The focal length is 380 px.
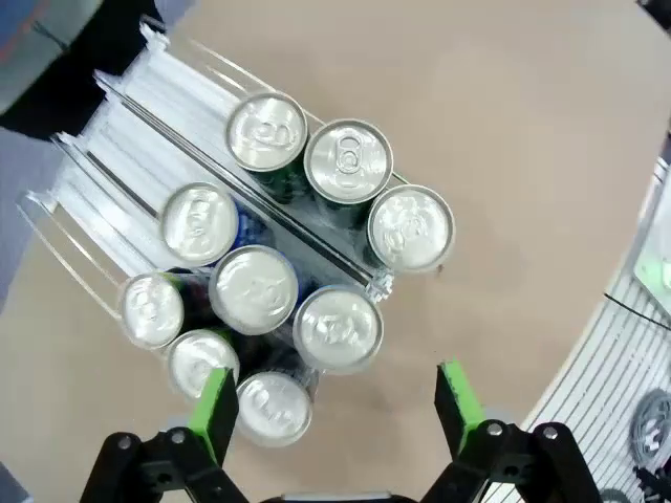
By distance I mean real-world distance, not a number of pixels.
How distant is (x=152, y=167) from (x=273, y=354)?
23.5 cm

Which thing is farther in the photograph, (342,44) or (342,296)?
(342,44)

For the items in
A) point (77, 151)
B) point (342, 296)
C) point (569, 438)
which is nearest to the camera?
point (569, 438)

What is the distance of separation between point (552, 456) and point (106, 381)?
0.430 m

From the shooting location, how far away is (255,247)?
0.215 meters

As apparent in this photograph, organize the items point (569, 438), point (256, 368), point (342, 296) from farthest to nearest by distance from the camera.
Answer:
1. point (256, 368)
2. point (342, 296)
3. point (569, 438)

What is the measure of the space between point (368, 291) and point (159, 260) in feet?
0.684

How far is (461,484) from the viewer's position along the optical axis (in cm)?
7.4

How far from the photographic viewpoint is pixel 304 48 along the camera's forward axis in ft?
1.177

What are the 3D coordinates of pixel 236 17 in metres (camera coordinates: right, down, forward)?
(-0.115, -0.271, 0.360)

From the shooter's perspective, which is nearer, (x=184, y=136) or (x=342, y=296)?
(x=342, y=296)

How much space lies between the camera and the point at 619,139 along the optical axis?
1.176 ft

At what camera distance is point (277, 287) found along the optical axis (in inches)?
8.41

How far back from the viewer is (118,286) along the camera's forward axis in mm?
356

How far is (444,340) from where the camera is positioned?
355mm

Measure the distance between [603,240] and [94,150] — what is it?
0.586 metres

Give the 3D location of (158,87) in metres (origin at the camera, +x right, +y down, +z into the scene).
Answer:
(-0.195, -0.183, 0.353)

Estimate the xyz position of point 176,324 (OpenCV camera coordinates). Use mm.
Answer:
(-107, 46, 233)

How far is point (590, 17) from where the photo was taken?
361mm

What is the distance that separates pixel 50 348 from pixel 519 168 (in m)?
0.576

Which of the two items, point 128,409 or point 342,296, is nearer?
point 342,296

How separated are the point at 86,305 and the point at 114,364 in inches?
2.88

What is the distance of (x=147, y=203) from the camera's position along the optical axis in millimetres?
352
